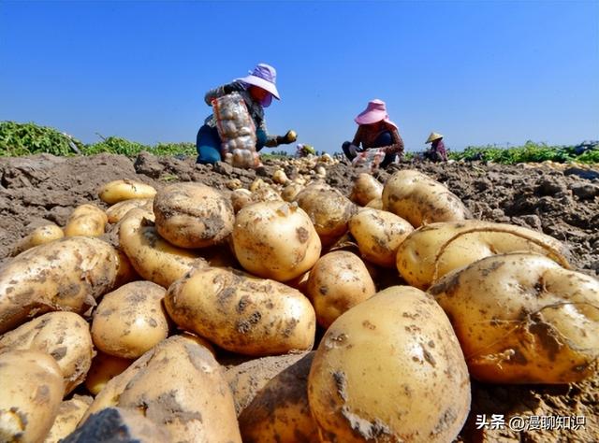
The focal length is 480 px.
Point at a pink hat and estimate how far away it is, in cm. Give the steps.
Pixel: (263, 78)
Opposite edges: (250, 73), (278, 92)
Size in pixels = sqrt((278 - 250)^2 + (92 - 73)^2) = 34 px
Actual size ≈ 30.1 cm
Depth = focal length * actual size / size in pixels = 480 * 30.1 / 34 = 424.9 cm
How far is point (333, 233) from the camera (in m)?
1.98
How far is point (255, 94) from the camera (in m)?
4.22
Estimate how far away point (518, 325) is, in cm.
142.7
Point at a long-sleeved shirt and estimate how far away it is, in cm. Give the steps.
Pixel: (249, 104)
Opposite edges: (212, 89), (278, 144)
Size in pixels = sqrt((278 - 212)^2 + (144 - 89)^2) = 86 px
Actual size ≈ 76.0 cm
Depth = focal length * actual size / size in pixels = 480 * 76.0 / 86 = 424.2 cm
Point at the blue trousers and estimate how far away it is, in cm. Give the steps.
Pixel: (214, 144)
Opposite edges: (196, 147), (266, 138)
Size in pixels = sqrt((266 - 196)^2 + (147 - 138)^2) = 71 px
Actual size ≈ 60.2 cm
Depth = focal length * actual size / size in pixels = 480 * 60.2 / 71 = 407.0 cm
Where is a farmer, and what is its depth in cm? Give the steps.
Pixel: (255, 107)
Opposite edges: (197, 162), (276, 74)
Size in pixels = sqrt((276 - 197)^2 + (162 - 74)^2) = 118 px
Actual size ≈ 103.3 cm
Depth = focal length * actual size / size in pixels = 480 * 103.3 / 118 = 420.2 cm
